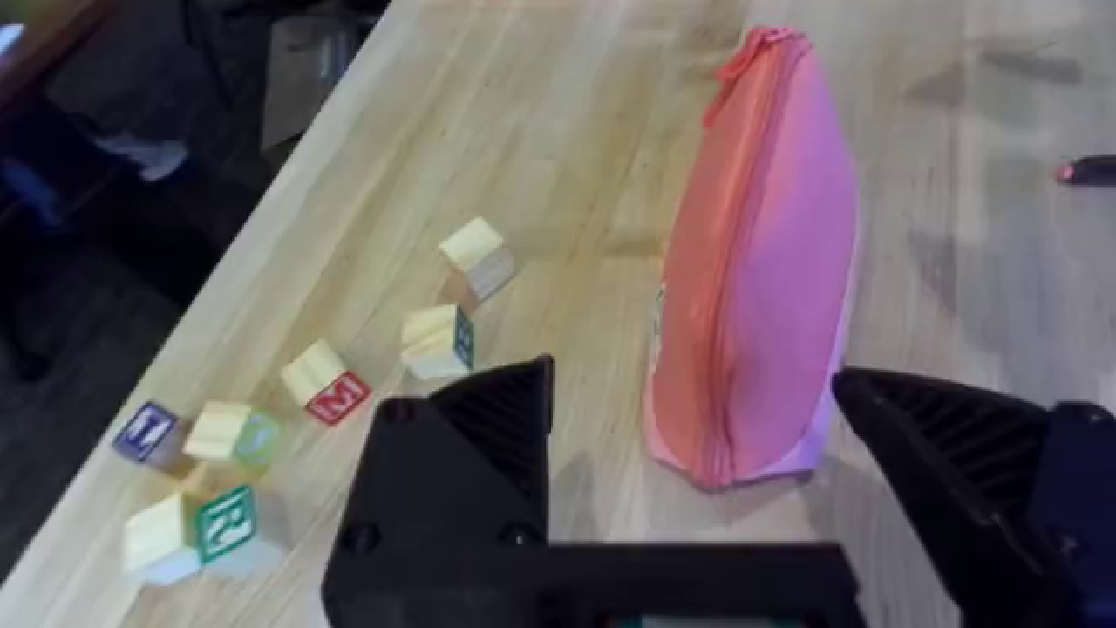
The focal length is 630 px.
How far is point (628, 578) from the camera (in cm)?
8.9
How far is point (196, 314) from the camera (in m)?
0.427
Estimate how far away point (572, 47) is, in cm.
48.2
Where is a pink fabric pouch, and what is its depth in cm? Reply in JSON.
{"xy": [757, 269], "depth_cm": 24.1}
